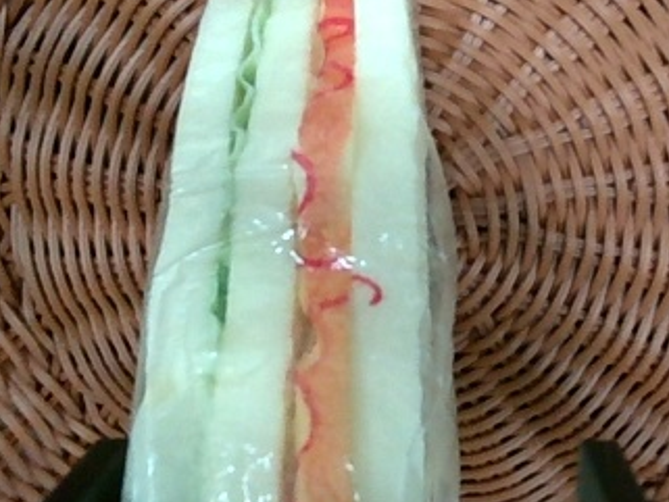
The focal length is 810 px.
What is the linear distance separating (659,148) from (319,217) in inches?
4.05

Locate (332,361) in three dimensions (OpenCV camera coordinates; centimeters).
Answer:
(0.0, 1.8, 13.5)

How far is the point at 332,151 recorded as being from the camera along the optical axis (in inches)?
5.90

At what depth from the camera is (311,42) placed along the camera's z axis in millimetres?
163

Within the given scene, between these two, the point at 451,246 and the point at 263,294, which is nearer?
the point at 263,294

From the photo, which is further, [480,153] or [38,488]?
[38,488]

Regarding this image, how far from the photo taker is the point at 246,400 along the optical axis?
0.439 ft

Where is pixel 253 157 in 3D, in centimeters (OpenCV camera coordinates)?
(-1.5, -1.8, 15.3)

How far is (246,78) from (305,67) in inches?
0.48

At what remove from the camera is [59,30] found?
219 millimetres

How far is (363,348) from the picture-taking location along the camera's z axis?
0.14 m

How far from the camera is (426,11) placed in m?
0.20

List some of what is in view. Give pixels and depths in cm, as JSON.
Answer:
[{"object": "wrapped sandwich", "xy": [299, 359], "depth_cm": 13.5}]

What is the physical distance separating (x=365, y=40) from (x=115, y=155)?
0.09m

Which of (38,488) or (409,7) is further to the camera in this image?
(38,488)

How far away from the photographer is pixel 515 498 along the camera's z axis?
0.771 feet

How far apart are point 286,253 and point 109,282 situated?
4.22 inches

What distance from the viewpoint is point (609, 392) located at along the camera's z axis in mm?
220
